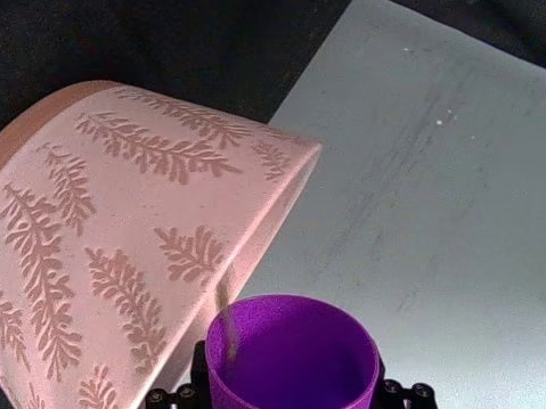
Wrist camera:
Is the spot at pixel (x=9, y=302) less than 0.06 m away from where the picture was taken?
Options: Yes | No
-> No
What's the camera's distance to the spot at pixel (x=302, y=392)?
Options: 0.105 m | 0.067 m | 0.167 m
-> 0.167 m
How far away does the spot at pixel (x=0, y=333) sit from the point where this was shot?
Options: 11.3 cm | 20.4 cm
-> 11.3 cm
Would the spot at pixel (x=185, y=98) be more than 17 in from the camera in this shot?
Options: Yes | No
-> No
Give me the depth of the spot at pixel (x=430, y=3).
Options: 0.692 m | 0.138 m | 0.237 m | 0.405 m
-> 0.692 m
